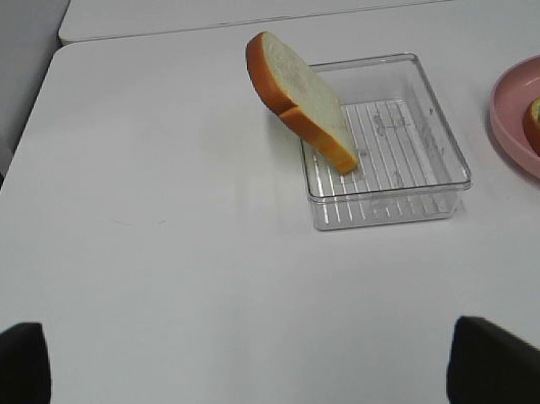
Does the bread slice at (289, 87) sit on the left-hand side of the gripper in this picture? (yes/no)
No

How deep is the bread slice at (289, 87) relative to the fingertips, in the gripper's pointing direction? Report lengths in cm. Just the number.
34

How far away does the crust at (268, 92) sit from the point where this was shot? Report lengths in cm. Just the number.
42

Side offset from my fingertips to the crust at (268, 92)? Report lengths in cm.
right 2

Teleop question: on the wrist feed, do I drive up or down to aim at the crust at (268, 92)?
up

